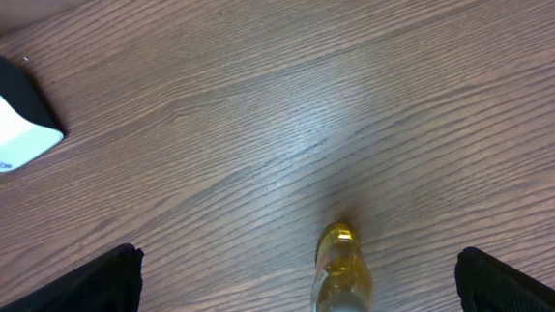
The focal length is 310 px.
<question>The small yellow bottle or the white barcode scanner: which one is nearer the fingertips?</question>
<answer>The small yellow bottle</answer>
